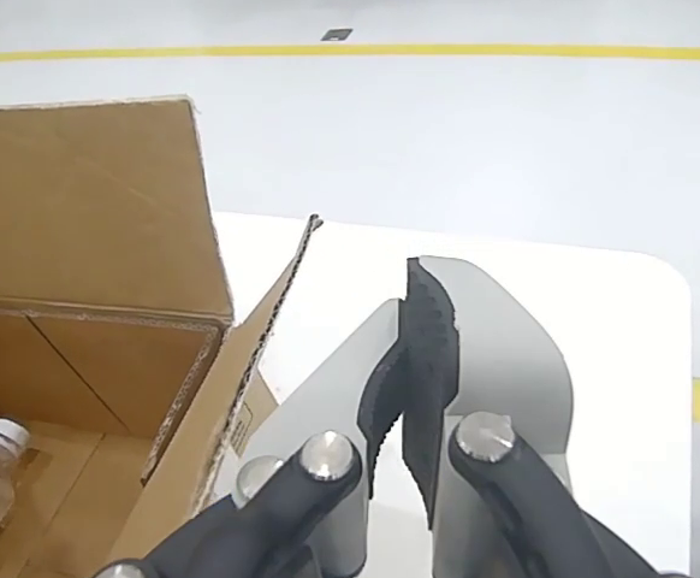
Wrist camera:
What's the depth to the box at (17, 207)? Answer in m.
about 0.352m
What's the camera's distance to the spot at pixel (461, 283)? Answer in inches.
about 4.6in
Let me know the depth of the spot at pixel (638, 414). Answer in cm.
about 41.0cm
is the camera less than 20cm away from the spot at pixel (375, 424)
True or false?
true
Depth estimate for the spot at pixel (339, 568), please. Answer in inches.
about 3.6in
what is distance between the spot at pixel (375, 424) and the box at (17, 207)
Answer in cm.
about 32.4cm
